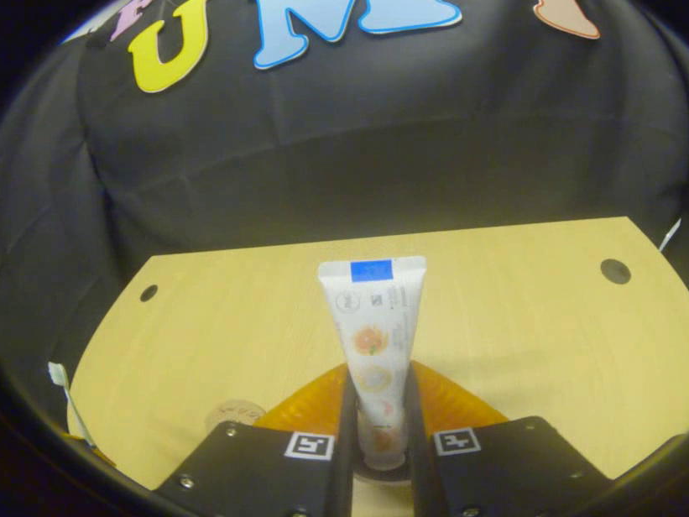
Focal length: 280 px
The camera sees point (516, 215) at a depth of 0.395 meters.
The vector from point (516, 215) to point (535, 92) has a length of 0.237 meters.
Point (406, 284) has a depth from the camera of 0.096 meters.
Of point (163, 220) and point (535, 92), the camera is closer to point (535, 92).
Looking at point (305, 80) and point (497, 204), the camera sits closer to point (305, 80).
The estimated distance from point (406, 284) to point (305, 80) is 0.402 meters.
By my estimate, point (564, 421) is 0.136 meters from the camera.
